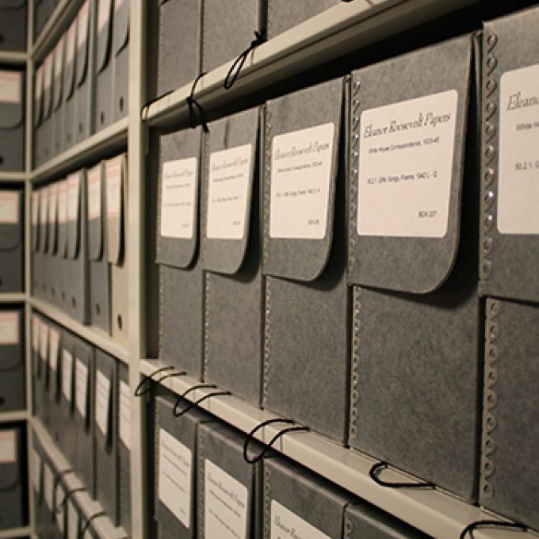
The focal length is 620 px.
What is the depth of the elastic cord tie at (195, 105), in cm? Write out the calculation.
Opposite edges: (201, 72), (204, 132)
Physical size ≈ 9.1 cm
Size in the image = √((204 - 201)² + (132 - 72)²) = 60 px
Distance from the camera = focal length × physical size / size in the image = 620 × 9.1 / 60 = 94.0 cm
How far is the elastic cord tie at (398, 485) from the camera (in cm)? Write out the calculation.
Opposite edges: (375, 463), (435, 489)
Physical size ≈ 5.9 cm
Size in the image = √((435 - 375)² + (489 - 463)²) = 65 px
Distance from the camera = focal length × physical size / size in the image = 620 × 5.9 / 65 = 56.3 cm
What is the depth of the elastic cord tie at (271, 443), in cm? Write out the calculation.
Opposite edges: (245, 461), (303, 425)
Physical size ≈ 8.4 cm
Size in the image = √((303 - 245)² + (461 - 425)²) = 68 px
Distance from the camera = focal length × physical size / size in the image = 620 × 8.4 / 68 = 76.6 cm
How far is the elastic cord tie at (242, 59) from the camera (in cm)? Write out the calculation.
Opposite edges: (264, 30), (223, 87)
Physical size ≈ 8.9 cm
Size in the image = √((264 - 223)² + (87 - 30)²) = 70 px
Distance from the camera = focal length × physical size / size in the image = 620 × 8.9 / 70 = 78.8 cm
